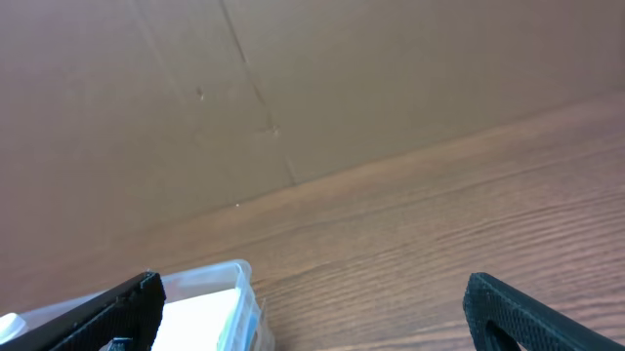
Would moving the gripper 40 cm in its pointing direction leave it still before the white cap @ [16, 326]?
no

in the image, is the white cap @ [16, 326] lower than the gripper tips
Yes.

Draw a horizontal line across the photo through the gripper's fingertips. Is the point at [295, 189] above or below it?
The point at [295, 189] appears above the gripper's fingertips in the photo.

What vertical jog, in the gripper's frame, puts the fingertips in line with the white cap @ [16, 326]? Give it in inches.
Move 8.0 in down.

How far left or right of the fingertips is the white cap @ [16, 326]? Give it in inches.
Estimate: 11.8 in left.

